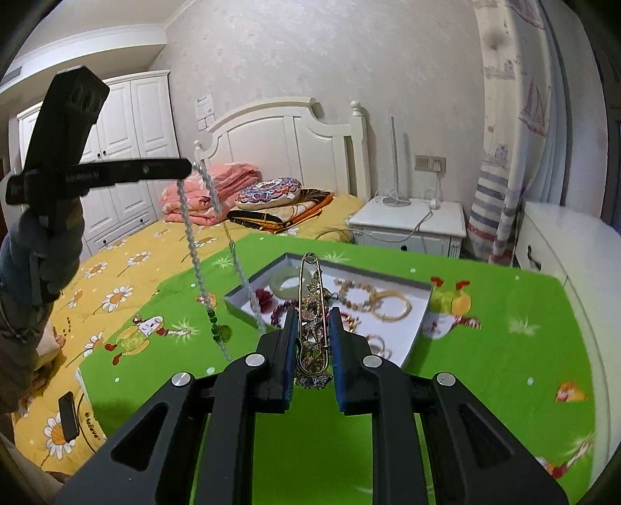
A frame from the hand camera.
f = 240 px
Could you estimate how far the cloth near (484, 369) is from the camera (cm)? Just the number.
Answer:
21.4
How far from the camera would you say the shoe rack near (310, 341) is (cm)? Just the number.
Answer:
No shoe rack visible.
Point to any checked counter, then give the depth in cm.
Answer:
Not in view.
